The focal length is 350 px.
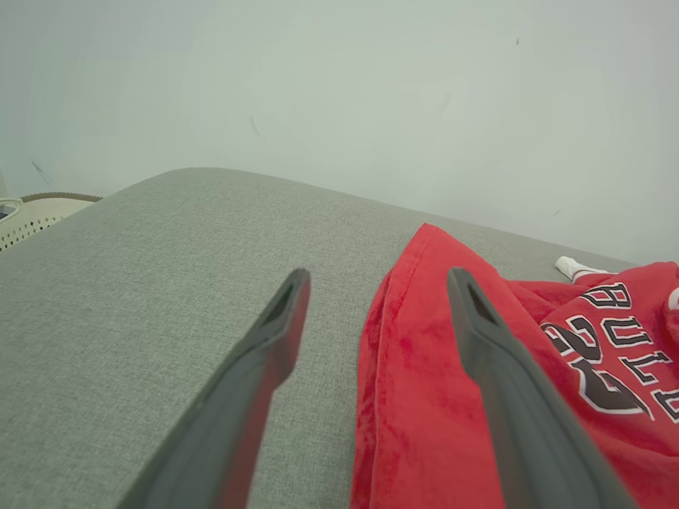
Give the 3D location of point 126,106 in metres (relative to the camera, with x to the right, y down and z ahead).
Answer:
(-0.370, -0.259, 0.621)

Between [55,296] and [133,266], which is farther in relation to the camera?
[133,266]

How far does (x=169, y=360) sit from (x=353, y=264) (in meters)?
0.152

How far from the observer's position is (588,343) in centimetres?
22.7

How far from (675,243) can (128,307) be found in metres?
0.831

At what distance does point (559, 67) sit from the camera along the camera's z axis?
0.478 m

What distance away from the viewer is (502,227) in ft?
2.008

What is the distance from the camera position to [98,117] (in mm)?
641

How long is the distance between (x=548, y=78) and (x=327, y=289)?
496 mm

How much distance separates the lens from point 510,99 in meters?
0.510

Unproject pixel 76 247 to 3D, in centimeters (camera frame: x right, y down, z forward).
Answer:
(-20.4, -0.5, 28.6)

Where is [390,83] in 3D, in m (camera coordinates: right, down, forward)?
(0.082, -0.270, 0.531)

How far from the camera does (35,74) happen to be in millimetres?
624

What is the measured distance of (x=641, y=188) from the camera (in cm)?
53.6

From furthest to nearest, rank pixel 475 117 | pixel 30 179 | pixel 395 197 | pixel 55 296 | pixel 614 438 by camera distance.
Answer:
pixel 30 179 > pixel 395 197 > pixel 475 117 > pixel 55 296 > pixel 614 438

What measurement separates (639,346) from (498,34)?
1.503 feet

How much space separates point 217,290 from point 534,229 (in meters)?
0.570

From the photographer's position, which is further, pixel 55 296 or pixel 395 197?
pixel 395 197

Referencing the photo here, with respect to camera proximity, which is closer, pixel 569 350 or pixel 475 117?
pixel 569 350

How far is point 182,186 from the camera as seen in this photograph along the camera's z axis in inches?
15.96

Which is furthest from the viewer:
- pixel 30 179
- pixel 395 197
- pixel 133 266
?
pixel 30 179

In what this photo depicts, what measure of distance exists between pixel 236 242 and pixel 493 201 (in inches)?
18.47

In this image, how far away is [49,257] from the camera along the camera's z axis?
27.3cm
